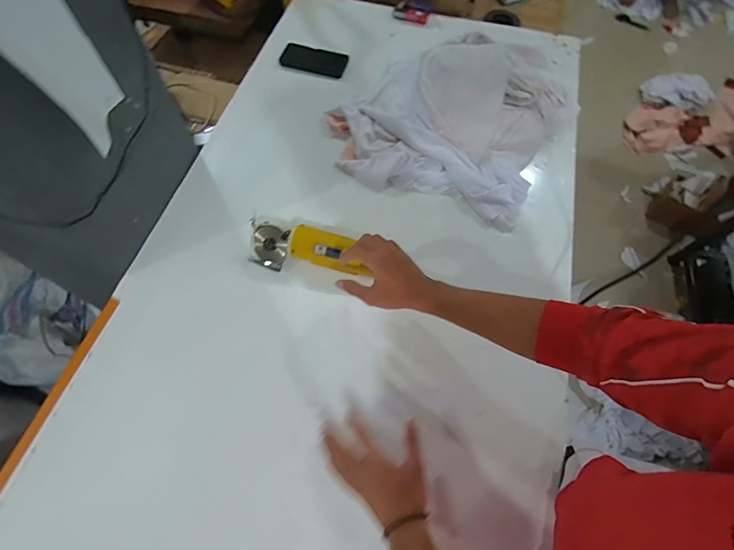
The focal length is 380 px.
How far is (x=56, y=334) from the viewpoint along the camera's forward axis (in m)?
1.145

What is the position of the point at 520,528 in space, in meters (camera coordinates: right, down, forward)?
(0.214, 0.353, 0.529)

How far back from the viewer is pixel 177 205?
69.8 centimetres

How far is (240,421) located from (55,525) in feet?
0.924

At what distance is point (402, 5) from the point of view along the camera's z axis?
1023 millimetres

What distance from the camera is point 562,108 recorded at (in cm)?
87.5

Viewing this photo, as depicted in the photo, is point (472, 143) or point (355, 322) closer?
point (355, 322)

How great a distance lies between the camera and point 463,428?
57.8 centimetres

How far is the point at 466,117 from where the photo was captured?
0.781 m

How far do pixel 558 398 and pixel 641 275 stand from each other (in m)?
1.299

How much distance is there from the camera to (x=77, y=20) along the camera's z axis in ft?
1.616

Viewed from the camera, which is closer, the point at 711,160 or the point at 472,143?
the point at 472,143

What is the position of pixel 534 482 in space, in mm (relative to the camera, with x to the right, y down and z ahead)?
(241, 299, 547)

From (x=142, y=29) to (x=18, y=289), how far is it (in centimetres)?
90.9

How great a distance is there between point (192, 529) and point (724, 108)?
2737 mm

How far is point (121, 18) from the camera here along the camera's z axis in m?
0.542

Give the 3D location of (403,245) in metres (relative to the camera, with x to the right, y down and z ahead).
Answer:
(0.070, -0.056, 0.728)

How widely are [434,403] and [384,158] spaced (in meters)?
0.481

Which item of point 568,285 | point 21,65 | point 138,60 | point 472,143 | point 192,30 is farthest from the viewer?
point 192,30

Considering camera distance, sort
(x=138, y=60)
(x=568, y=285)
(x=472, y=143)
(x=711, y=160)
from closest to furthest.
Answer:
(x=138, y=60) → (x=568, y=285) → (x=472, y=143) → (x=711, y=160)

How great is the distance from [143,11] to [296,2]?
1.775 feet

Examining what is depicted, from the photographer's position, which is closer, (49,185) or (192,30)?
(49,185)

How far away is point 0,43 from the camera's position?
400 millimetres
